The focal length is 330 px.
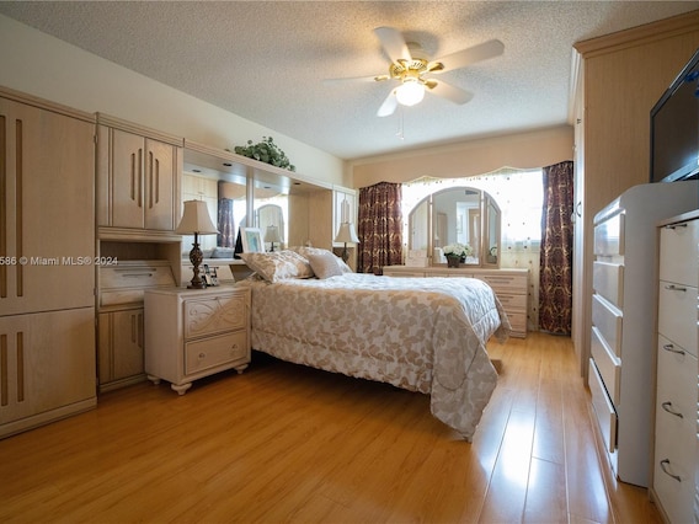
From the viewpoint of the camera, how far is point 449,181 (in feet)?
15.5

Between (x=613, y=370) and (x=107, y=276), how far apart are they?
3083 millimetres

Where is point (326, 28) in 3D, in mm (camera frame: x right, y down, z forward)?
(-154, -1611, 2278)

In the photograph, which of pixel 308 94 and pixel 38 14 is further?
pixel 308 94

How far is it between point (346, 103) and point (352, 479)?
3249mm

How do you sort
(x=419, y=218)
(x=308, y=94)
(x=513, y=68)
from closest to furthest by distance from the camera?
(x=513, y=68) < (x=308, y=94) < (x=419, y=218)

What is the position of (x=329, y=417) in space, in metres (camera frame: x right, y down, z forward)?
(-0.12, 0.94, 1.98)

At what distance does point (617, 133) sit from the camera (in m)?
2.37

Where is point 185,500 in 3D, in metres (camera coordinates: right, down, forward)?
(-0.64, 0.93, 1.30)

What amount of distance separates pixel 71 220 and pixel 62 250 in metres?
0.19

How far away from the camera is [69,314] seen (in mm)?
2016

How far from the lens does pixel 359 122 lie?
3885 mm

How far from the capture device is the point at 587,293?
244 centimetres

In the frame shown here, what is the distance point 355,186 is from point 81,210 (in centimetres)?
393

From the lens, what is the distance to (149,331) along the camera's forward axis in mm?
2474

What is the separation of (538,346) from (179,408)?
3.40 meters

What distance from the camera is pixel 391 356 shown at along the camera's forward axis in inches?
80.6

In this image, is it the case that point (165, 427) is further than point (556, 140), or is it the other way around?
point (556, 140)

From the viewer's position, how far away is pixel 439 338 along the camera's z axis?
73.6 inches

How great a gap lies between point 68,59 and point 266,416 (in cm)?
294

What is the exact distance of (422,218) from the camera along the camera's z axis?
16.2 ft

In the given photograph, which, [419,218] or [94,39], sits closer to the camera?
[94,39]

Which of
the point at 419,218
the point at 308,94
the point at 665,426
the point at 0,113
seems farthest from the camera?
the point at 419,218
